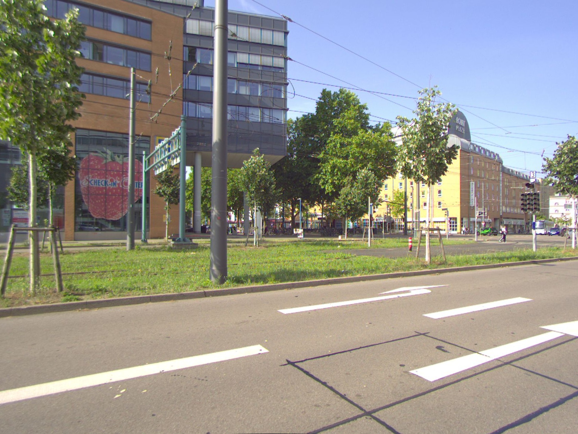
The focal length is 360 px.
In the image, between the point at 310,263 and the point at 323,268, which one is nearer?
the point at 323,268

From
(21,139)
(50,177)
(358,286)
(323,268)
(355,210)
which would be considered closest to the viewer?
(21,139)

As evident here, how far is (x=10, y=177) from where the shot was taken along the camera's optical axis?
25.6 m

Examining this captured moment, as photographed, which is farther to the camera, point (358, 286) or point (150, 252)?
point (150, 252)

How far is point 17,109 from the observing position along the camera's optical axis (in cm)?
605

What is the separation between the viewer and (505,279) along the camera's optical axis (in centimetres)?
904

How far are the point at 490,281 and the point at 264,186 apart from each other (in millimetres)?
15891

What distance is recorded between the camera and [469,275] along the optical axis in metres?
9.77

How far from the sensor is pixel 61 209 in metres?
32.8

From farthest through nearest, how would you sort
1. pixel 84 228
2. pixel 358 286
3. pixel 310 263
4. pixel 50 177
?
pixel 84 228 > pixel 50 177 > pixel 310 263 > pixel 358 286

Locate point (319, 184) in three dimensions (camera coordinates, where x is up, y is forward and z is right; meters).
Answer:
(4.15, 47.12, 4.03)

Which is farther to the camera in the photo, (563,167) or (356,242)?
(356,242)

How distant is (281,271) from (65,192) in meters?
31.7

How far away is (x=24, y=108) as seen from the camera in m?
5.93

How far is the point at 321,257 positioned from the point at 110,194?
2763 cm

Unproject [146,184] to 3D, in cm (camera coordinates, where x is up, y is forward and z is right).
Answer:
(319, 3671, -1490)

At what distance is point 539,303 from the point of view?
6.67 meters

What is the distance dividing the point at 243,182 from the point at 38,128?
15.5m

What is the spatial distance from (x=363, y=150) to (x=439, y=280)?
127 feet

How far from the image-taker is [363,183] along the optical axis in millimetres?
30281

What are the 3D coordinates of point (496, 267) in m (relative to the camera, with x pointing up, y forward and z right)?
(-1.53, 11.53, 6.57)

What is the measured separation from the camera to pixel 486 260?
40.4ft

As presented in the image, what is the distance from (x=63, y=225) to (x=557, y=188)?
37714 millimetres
